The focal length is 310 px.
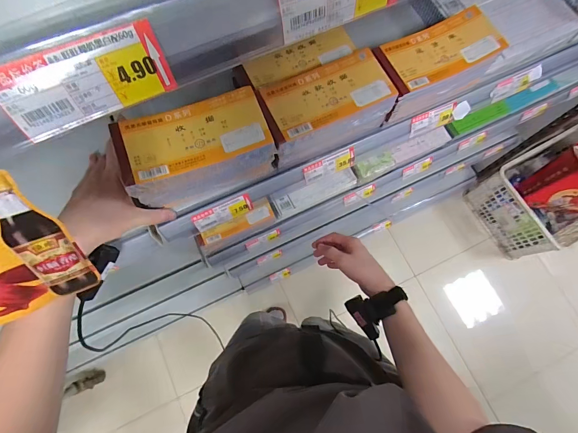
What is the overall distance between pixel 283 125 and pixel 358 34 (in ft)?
0.974

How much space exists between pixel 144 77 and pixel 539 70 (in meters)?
0.638

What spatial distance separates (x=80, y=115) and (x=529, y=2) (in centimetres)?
65.6

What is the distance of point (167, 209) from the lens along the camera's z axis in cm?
43.7

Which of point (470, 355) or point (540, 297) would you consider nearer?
point (540, 297)

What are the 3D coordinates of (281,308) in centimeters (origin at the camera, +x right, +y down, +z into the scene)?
(-3.3, 41.2, 140.4)

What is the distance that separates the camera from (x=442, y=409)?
0.401m

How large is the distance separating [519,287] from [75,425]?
206.5cm

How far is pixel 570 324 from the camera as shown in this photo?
4.419 feet

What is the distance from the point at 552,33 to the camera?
1.631 ft

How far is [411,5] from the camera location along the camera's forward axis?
1.711ft

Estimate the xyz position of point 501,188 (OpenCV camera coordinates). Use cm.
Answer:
(87.3, -11.4, 128.5)

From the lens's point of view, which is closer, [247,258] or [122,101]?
[122,101]

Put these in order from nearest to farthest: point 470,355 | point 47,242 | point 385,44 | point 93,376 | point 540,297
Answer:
point 47,242 < point 385,44 < point 93,376 < point 540,297 < point 470,355

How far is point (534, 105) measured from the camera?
815mm

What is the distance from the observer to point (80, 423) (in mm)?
1218

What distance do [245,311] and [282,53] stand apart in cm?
105.2

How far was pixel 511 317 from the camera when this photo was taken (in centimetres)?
162.2

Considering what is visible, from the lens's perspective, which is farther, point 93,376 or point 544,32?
point 93,376

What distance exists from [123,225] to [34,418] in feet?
0.678

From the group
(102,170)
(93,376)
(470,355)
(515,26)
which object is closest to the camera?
(102,170)

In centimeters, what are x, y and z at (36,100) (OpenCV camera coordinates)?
(-13.5, -6.2, 16.7)

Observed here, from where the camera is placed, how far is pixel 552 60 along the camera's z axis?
53.1 cm
